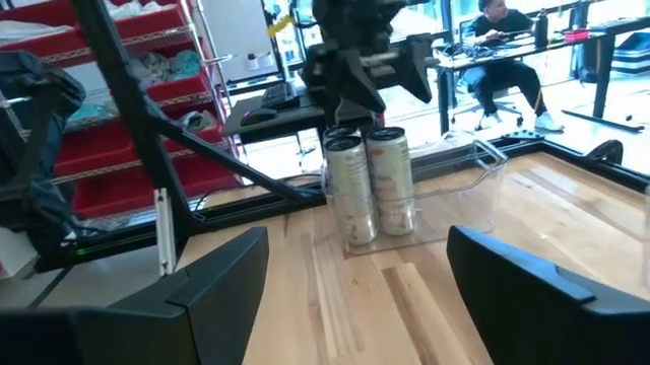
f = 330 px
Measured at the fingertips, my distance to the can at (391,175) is 34.2 cm.
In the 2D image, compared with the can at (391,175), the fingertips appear lower.
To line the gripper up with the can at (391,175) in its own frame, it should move 7.0 cm to the right and 9.1 cm down.
